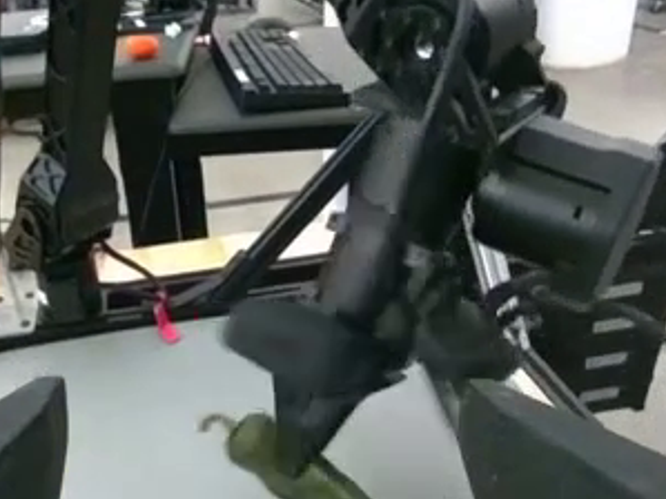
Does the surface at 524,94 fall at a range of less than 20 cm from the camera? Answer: No
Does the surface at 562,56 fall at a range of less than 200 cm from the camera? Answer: No
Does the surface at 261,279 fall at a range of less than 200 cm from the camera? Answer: Yes
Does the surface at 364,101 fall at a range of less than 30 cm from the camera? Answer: No
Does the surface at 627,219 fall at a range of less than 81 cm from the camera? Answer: Yes
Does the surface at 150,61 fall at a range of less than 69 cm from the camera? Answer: No
